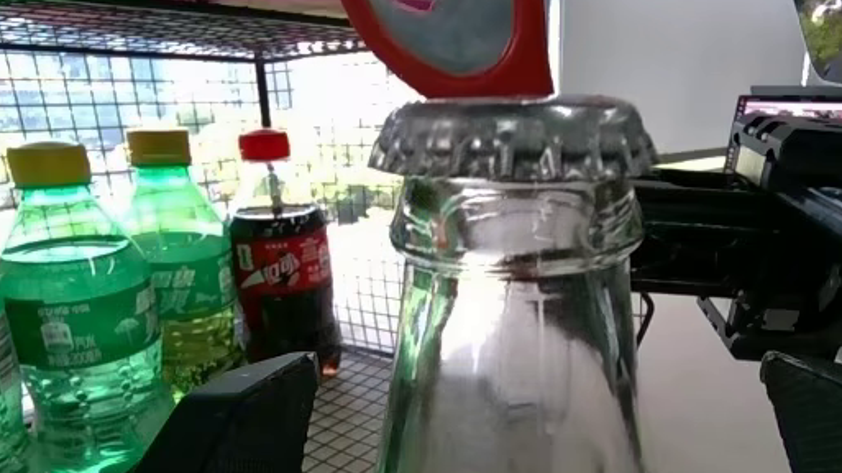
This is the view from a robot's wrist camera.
Width-wise, the cap @ column 45, row 163 comes in at 2 centimetres.
